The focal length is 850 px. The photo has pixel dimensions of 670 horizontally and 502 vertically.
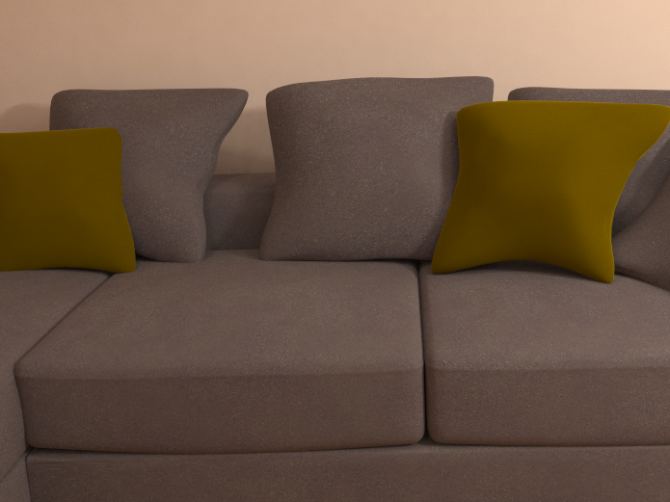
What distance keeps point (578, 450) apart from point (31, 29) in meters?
2.54

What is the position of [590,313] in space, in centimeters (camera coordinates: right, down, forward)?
(65, 16, 216)

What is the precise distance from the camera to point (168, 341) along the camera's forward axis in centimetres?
216

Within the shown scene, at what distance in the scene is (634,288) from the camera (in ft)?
7.50

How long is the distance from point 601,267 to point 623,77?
118 cm

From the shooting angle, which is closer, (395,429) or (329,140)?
(395,429)

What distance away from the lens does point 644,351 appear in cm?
199

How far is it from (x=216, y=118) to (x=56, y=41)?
0.84 m

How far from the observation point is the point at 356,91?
110 inches

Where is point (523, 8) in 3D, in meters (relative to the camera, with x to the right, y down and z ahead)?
(0.71, -0.92, 3.15)

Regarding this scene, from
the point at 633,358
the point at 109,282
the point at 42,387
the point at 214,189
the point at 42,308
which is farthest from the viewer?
the point at 214,189

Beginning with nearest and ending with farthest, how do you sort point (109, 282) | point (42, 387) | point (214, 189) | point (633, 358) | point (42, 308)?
point (633, 358) → point (42, 387) → point (42, 308) → point (109, 282) → point (214, 189)

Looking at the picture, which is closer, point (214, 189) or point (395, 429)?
point (395, 429)

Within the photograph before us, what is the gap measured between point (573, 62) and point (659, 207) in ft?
3.32

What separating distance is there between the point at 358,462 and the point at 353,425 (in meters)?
0.11

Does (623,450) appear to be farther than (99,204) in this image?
No

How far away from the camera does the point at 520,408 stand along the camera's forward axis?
2035 millimetres

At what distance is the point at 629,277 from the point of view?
2.36 meters

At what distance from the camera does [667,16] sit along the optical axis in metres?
3.12

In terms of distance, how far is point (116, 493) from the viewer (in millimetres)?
2192

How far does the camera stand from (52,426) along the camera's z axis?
7.04 ft

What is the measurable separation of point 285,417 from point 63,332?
65 cm

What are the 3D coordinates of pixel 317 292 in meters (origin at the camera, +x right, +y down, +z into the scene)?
(-0.05, 0.12, 2.41)
